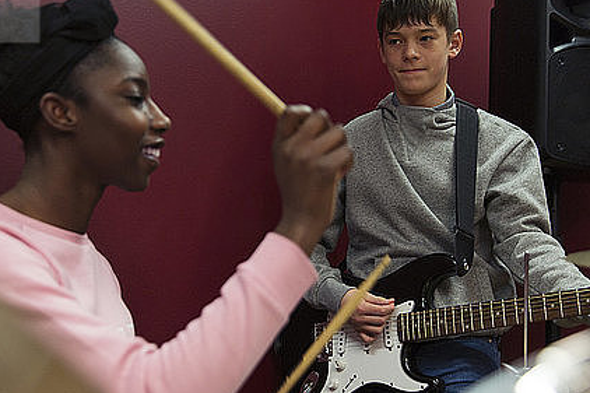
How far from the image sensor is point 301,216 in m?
0.75

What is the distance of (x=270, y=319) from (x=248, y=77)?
203 millimetres

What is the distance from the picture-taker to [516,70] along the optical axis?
2.23 meters

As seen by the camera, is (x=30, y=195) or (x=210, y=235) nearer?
(x=30, y=195)

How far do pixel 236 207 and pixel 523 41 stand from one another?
826mm

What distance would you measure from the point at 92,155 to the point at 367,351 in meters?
0.90

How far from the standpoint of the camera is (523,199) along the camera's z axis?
175 cm

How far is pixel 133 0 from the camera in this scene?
1664 millimetres

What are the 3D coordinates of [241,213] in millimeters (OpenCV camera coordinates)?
(-115, 36, 1942)

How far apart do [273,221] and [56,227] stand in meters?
1.04

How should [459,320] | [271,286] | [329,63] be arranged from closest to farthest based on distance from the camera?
[271,286]
[459,320]
[329,63]

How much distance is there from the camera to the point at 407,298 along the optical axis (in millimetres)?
1736

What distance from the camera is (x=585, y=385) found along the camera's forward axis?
43 centimetres

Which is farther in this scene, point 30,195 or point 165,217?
point 165,217

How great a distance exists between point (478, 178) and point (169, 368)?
1161 millimetres

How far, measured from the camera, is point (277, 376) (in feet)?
6.48

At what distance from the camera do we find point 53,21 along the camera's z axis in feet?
3.33

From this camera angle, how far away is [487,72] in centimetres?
267

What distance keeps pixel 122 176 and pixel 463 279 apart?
953mm

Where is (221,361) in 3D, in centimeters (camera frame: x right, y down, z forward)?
(-6, 13, 73)

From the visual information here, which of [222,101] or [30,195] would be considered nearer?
[30,195]

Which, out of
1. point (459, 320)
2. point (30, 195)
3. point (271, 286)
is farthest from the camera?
point (459, 320)

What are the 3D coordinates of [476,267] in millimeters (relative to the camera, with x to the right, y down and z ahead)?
(355, 140, 1798)
